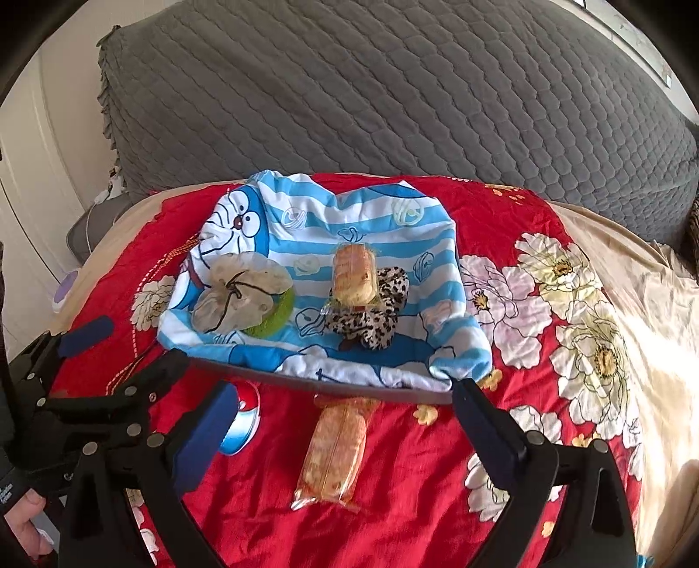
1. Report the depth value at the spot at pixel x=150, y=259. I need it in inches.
About 13.6 in.
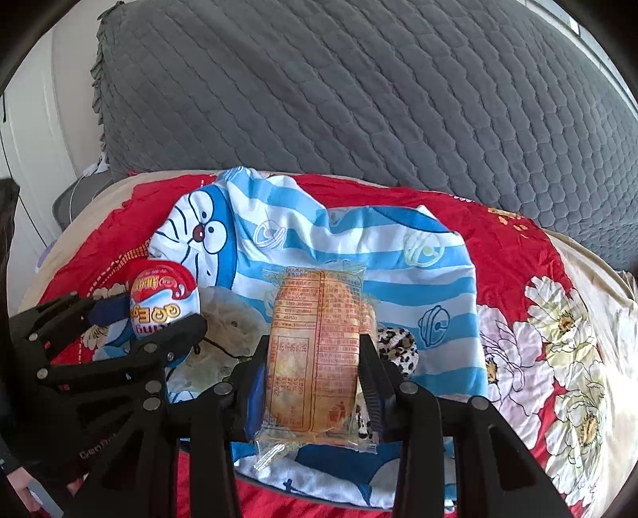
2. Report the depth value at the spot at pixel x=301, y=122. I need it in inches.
About 15.1 in.
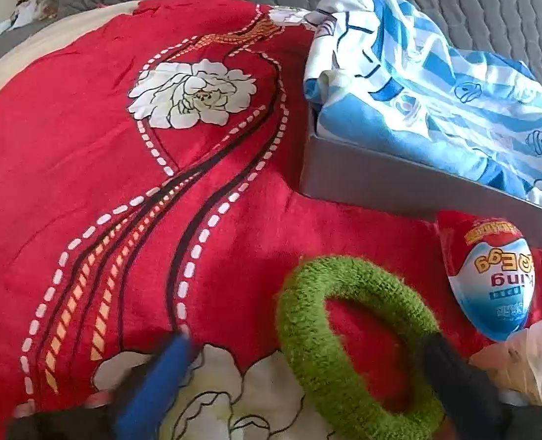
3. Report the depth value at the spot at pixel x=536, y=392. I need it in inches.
About 2.6 in.
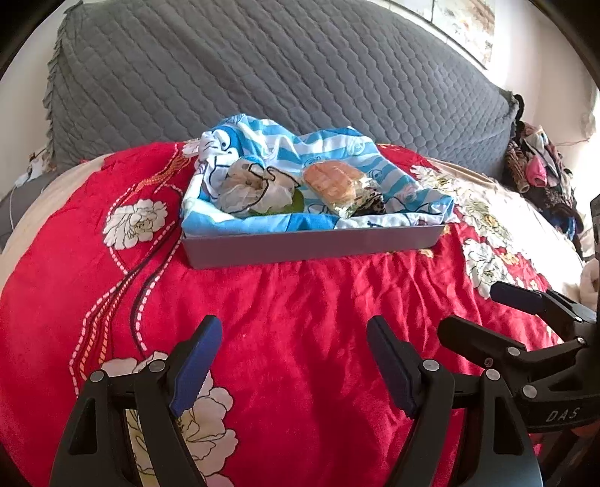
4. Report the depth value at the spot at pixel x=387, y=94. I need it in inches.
About 22.4 in.
